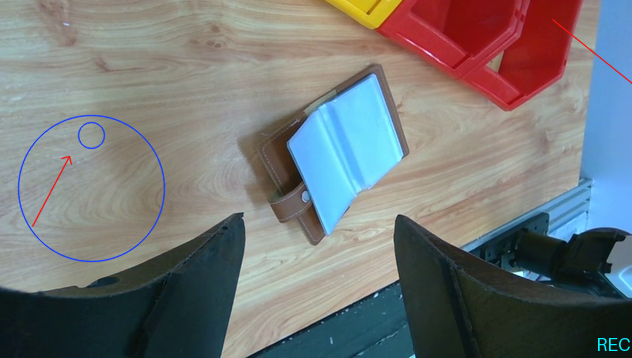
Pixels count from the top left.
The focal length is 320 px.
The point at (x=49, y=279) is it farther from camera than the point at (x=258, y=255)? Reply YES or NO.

NO

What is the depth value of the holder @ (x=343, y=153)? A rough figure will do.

The picture puts the holder @ (x=343, y=153) at a depth of 30 cm.

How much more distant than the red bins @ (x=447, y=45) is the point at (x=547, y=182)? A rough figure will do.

The additional distance from the camera to the point at (x=547, y=182), beyond the red bins @ (x=447, y=45), is 27 cm.

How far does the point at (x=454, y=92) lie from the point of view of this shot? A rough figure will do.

The distance between the lens and the point at (x=454, y=92) is 39 cm.

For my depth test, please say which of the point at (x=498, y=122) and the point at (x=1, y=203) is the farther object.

Seen from the camera, of the point at (x=498, y=122) and the point at (x=1, y=203) the further one is the point at (x=498, y=122).

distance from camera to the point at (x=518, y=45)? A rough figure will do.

The camera is separated from the point at (x=518, y=45) by 40 cm.

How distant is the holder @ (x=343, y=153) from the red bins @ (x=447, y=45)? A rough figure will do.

Taking depth into account, the red bins @ (x=447, y=45) and the holder @ (x=343, y=153) are 14 cm apart.

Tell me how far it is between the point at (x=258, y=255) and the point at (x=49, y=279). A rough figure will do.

The distance of the point at (x=258, y=255) from the point at (x=49, y=279) is about 14 cm.

